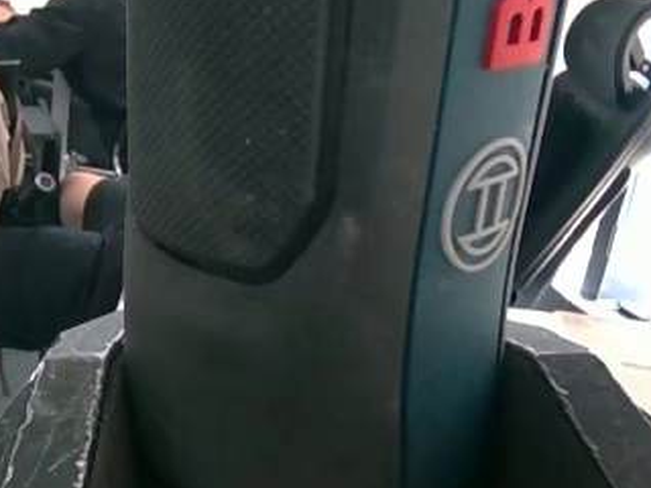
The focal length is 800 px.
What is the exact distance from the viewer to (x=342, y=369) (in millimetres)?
66

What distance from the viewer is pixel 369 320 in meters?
0.07

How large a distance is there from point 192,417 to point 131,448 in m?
0.01

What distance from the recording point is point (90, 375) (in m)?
0.08

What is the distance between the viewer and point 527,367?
0.08m

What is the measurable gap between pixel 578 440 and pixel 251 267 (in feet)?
0.10

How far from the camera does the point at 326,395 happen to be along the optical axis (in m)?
0.07

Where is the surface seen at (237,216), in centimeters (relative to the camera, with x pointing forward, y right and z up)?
(6.3, -0.7, 0.2)

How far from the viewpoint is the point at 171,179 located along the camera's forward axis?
0.07 metres

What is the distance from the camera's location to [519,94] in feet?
0.21

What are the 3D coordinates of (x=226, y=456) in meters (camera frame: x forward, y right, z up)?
(0.072, -0.009, -0.019)

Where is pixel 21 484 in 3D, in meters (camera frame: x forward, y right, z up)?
(0.061, -0.024, -0.019)

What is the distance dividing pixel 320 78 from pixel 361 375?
25 mm

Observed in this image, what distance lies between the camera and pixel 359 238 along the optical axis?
6.2 centimetres

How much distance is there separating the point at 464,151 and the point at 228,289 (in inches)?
0.85

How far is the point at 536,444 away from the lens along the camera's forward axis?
0.08 meters
